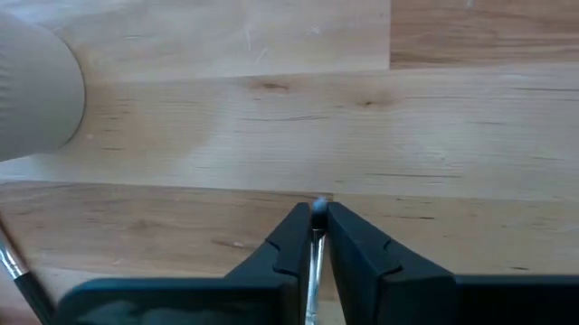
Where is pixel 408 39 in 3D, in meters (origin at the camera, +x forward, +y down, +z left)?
(0.094, -0.040, -0.036)

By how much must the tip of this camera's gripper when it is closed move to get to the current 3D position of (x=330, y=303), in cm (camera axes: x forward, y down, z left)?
(0.1, 3.5, -0.3)

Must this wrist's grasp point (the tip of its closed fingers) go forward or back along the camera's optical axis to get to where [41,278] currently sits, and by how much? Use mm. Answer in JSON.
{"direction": "forward", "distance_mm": 30}

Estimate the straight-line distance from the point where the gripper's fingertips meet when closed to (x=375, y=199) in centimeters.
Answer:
2.0

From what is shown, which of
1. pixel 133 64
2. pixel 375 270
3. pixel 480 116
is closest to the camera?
pixel 375 270

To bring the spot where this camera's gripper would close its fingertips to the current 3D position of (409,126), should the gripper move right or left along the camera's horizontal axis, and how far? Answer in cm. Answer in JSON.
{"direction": "right", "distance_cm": 2.7}

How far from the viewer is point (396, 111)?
0.320 ft

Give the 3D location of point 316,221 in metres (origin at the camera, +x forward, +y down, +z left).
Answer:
(0.105, 0.021, -0.007)

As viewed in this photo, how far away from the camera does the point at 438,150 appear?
97 millimetres

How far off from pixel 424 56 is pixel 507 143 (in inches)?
1.51

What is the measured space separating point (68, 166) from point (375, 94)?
133 millimetres

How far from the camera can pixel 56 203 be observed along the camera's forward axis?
0.132 meters

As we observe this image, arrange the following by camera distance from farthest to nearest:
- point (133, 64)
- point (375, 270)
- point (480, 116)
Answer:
point (133, 64) > point (480, 116) > point (375, 270)

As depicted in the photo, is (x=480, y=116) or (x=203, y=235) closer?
(x=480, y=116)

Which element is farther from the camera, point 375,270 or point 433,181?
point 433,181

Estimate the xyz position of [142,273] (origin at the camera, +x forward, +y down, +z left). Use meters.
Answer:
(0.127, 0.049, 0.067)

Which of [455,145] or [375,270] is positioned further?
[455,145]

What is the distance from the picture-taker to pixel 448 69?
93mm

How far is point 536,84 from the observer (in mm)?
89

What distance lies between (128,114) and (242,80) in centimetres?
5.1

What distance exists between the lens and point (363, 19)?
9.6 centimetres

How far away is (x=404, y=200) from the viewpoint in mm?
101

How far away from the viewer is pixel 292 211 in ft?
0.306

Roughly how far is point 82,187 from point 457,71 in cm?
15.5

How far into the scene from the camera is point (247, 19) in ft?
0.341

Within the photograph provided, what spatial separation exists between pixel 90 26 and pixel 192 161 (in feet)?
0.226
